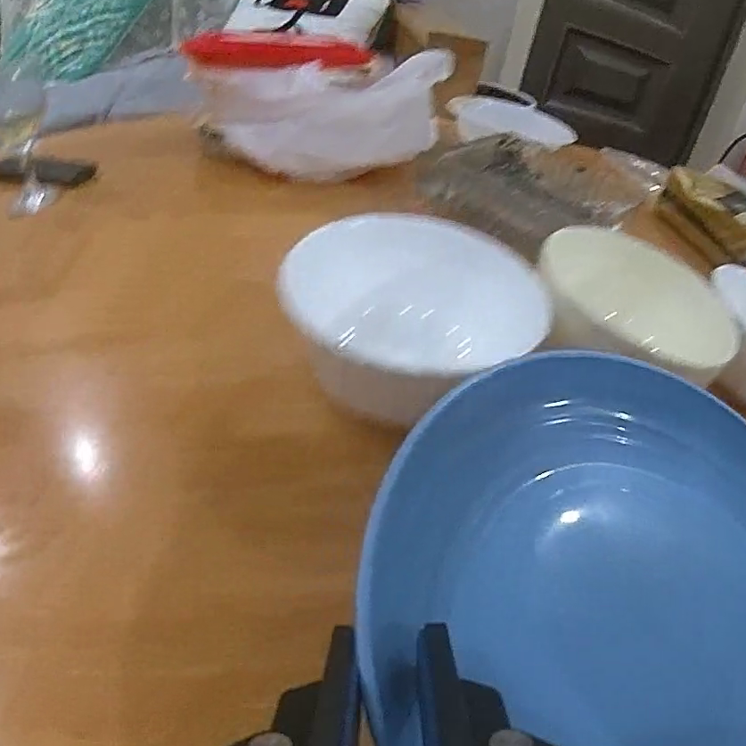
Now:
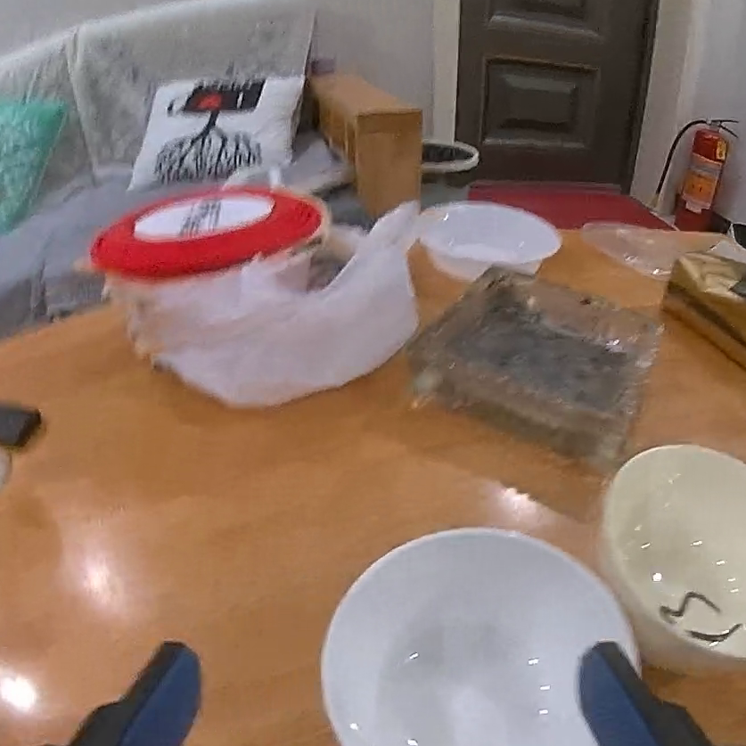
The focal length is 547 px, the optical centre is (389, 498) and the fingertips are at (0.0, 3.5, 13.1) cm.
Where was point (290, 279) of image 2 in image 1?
[336, 83]
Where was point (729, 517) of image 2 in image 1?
[664, 302]
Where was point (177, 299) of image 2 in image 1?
[240, 78]
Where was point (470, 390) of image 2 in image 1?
[462, 192]
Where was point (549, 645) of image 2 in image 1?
[476, 315]
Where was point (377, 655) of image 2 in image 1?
[336, 290]
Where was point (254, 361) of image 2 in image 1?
[291, 134]
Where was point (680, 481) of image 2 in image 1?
[623, 269]
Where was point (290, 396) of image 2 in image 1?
[318, 170]
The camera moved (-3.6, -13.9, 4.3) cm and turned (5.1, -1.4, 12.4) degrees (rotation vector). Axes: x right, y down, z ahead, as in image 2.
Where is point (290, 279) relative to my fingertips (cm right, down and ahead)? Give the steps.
Same point in image 1: (336, 83)
Lens distortion: too large to triangulate
Depth ≈ 31.7 cm
Right of the camera ≈ -6.2 cm
Down from the camera ≈ -13.6 cm
From the fingertips = (right, down, depth) − fingertips = (-6.2, -13.6, 31.7) − (0.0, 3.5, 13.1) = (-6.2, -17.1, 18.6) cm
Between the fingers? no
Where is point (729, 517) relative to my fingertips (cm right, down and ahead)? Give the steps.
Same point in image 1: (664, 302)
Lens distortion: too large to triangulate
Depth ≈ 26.0 cm
Right of the camera ≈ 18.8 cm
Down from the camera ≈ 1.0 cm
From the fingertips = (right, down, depth) − fingertips = (18.8, 1.0, 26.0) − (0.0, 3.5, 13.1) = (18.8, -2.5, 12.9) cm
Between the fingers? no
